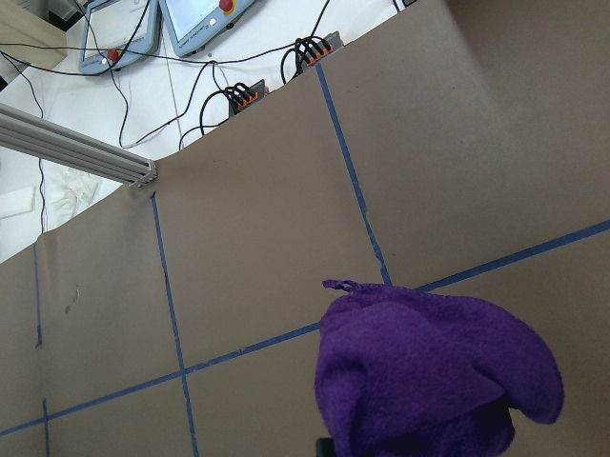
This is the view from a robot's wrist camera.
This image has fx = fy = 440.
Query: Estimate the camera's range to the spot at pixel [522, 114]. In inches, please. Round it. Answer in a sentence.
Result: It's roughly 22 inches from the lens.
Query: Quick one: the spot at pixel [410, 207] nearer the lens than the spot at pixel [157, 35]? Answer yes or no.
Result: yes
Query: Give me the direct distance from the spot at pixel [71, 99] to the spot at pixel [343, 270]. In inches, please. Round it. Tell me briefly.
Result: Approximately 41 inches.
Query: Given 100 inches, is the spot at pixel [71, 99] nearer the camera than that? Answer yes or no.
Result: yes
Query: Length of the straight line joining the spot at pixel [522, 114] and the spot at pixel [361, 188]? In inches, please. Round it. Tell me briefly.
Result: Approximately 9 inches.
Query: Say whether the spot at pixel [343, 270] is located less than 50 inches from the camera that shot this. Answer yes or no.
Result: yes
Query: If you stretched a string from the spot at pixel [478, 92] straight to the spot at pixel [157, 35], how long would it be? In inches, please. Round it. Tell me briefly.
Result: Somewhere around 33 inches.
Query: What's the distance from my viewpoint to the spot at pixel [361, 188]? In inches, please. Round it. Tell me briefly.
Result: 25 inches.
